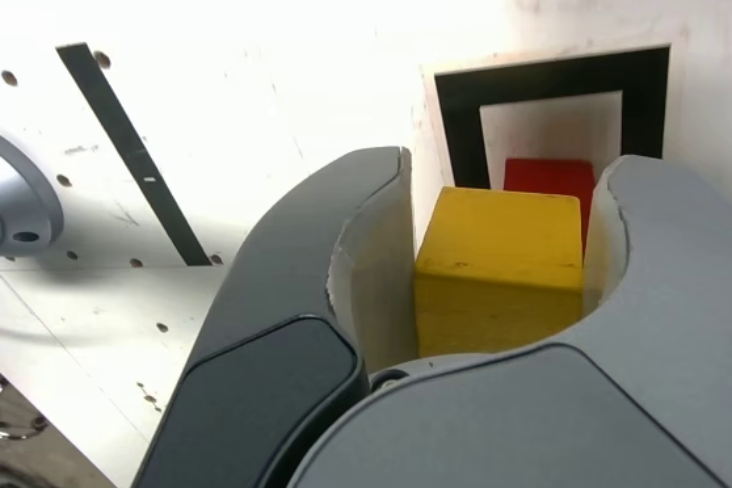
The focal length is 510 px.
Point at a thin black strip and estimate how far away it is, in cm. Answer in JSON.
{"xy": [76, 55], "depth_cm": 25.9}
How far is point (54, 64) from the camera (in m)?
0.264
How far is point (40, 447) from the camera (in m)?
2.354
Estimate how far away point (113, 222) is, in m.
0.328
